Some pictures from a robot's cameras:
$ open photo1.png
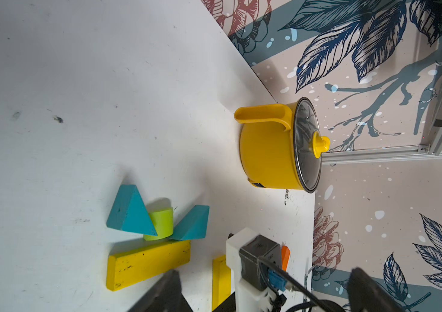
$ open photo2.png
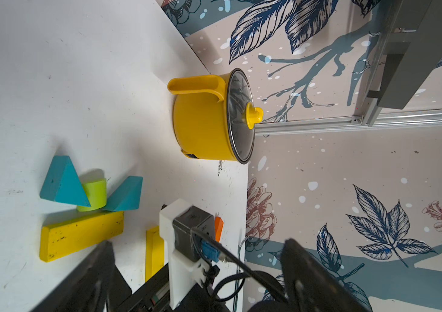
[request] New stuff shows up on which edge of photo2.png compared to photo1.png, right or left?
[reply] right
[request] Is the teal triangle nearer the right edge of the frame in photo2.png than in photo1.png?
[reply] no
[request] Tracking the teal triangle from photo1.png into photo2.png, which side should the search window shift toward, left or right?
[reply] left
